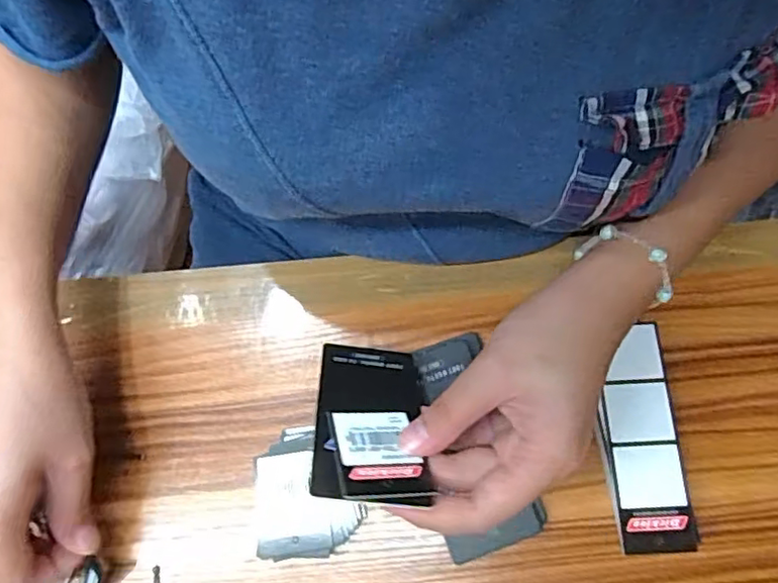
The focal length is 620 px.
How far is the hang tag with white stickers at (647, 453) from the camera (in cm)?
33.8
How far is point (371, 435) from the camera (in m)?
0.28
